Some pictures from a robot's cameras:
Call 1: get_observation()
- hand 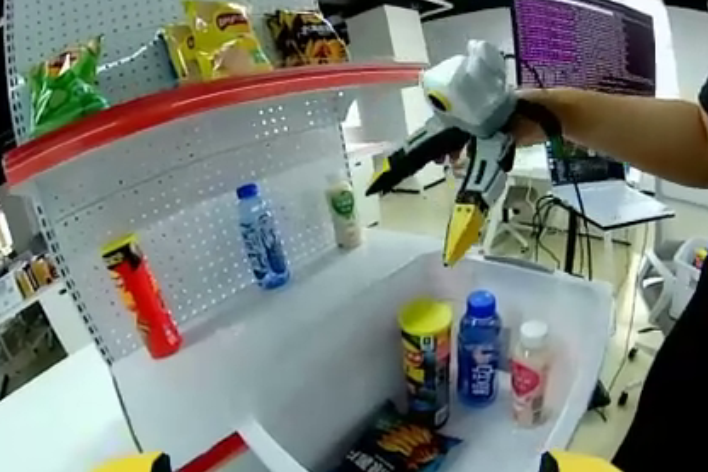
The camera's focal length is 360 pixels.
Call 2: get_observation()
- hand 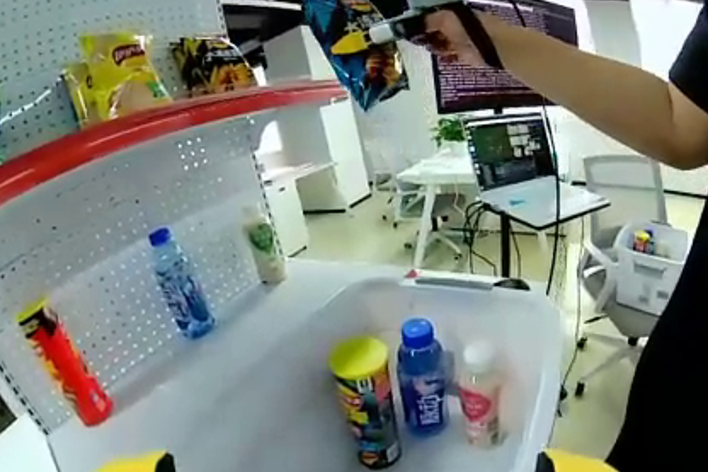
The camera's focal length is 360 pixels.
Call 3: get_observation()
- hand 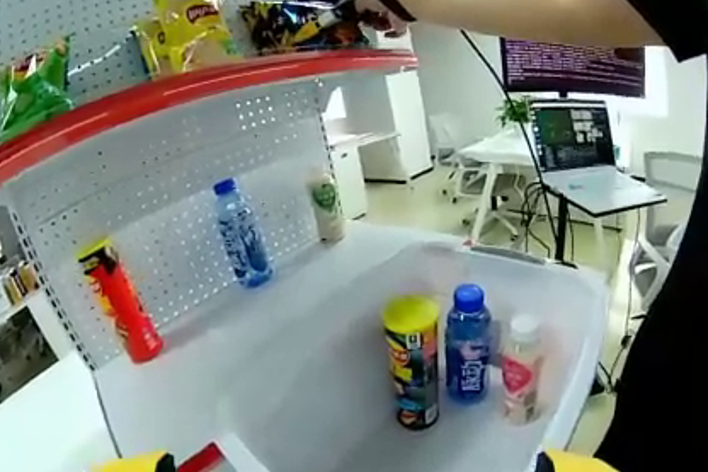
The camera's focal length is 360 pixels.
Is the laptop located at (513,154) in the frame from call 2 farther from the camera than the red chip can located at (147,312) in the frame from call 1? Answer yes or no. yes
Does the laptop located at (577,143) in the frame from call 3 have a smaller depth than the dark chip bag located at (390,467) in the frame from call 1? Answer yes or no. no
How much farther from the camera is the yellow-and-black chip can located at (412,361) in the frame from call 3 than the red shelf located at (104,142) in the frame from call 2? 16.1 centimeters
